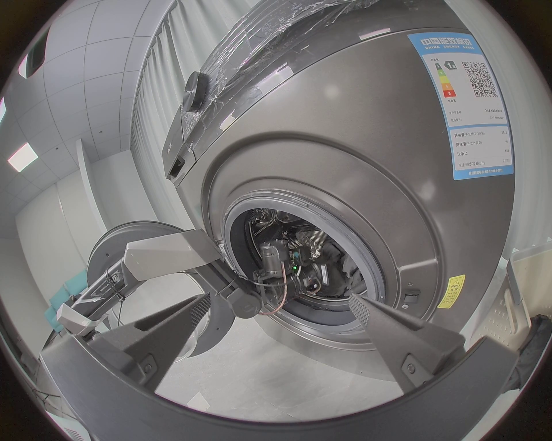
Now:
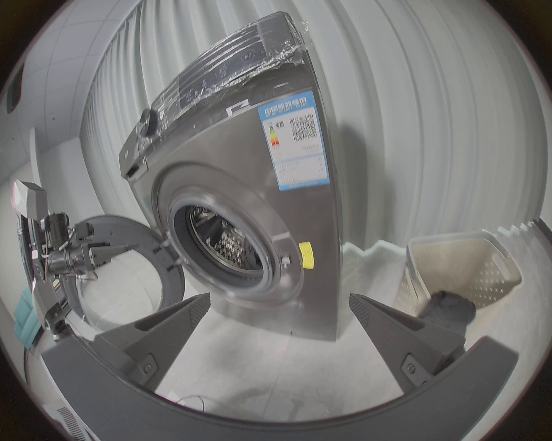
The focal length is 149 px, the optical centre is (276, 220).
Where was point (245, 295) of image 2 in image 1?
[317, 332]
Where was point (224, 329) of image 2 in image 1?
[275, 356]
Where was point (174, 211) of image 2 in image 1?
[231, 219]
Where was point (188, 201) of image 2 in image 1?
[253, 203]
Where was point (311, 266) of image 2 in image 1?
[447, 308]
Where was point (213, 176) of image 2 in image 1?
[312, 156]
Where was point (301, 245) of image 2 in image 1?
[452, 280]
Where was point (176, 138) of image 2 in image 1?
[242, 100]
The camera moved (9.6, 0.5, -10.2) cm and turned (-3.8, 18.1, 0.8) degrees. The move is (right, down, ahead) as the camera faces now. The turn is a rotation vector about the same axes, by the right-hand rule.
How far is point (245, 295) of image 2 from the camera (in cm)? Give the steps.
Match in image 1: (317, 332)
Lens distortion: too large to triangulate
Depth by eye ≈ 41.8 cm
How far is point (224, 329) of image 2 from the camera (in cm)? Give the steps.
Match in image 1: (275, 356)
Lens distortion: too large to triangulate
Depth by eye ≈ 59.8 cm
